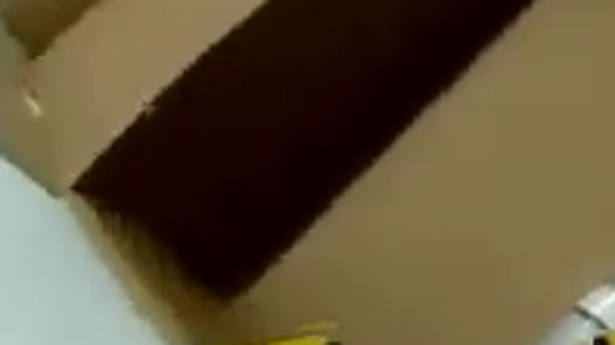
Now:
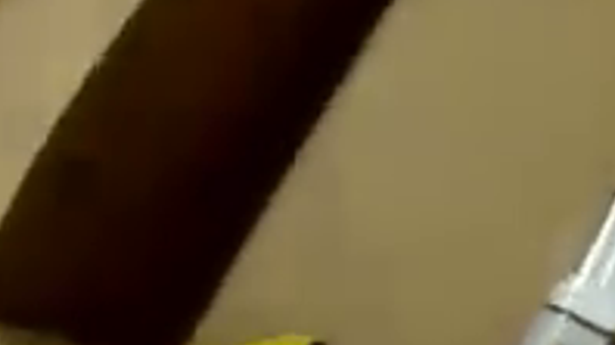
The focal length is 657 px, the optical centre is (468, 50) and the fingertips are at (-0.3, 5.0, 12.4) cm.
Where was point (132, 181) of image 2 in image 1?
[244, 129]
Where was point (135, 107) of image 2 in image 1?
[251, 76]
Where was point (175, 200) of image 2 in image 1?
[275, 157]
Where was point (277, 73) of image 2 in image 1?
[385, 75]
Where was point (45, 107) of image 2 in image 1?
[169, 63]
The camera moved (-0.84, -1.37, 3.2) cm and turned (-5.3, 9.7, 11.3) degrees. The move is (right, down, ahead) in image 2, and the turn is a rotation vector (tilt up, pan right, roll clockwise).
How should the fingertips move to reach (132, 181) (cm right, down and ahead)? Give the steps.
Same point in image 1: (244, 129)
Lens distortion: too large to triangulate
Estimated depth ≈ 16.5 cm
Right of the camera ≈ -9.5 cm
Down from the camera ≈ 3.7 cm
Offset = (right, down, depth) − fingertips = (-9.5, 3.7, 16.5) − (-0.3, 5.0, 12.4) = (-9.2, -1.3, 4.1) cm
Between the fingers? no
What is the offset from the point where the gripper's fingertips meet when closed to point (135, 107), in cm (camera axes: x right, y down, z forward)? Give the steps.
Same point in image 1: (251, 76)
Lens distortion: too large to triangulate
Estimated depth ≈ 15.9 cm
Right of the camera ≈ -8.9 cm
Down from the camera ≈ 1.5 cm
Offset = (right, down, depth) − fingertips = (-8.9, 1.5, 15.9) − (-0.3, 5.0, 12.4) = (-8.6, -3.5, 3.5) cm
Between the fingers? no
